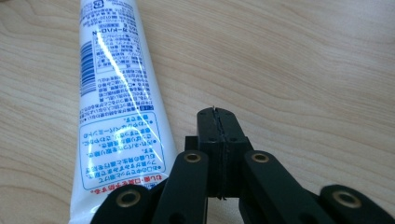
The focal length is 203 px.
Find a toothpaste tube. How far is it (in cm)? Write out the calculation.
Pixel: (111, 88)
Endpoints: (79, 110), (165, 115)
Apparent size = sqrt((165 - 79)^2 + (115 - 110)^2) = 86 px
Physical size: about 4.6 cm
Distance from the camera = focal length * physical size / apparent size = 203 * 4.6 / 86 = 10.9 cm
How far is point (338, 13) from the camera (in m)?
0.180
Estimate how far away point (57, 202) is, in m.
0.108
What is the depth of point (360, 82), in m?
0.146
